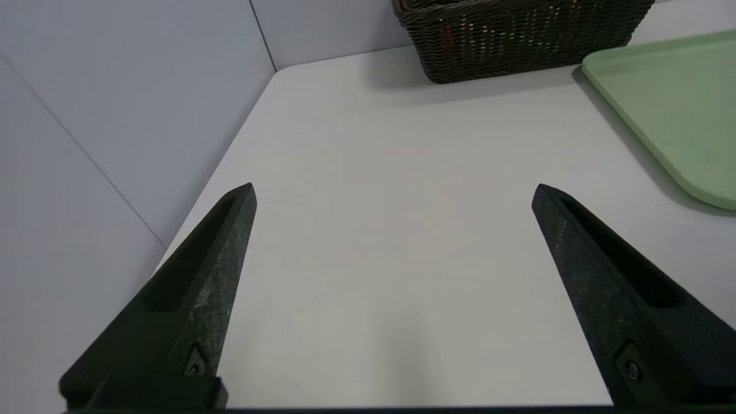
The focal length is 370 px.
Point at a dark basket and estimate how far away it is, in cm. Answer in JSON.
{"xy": [517, 39], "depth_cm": 42.1}
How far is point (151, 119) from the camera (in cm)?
35.9
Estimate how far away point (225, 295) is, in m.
0.093
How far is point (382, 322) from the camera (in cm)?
24.4
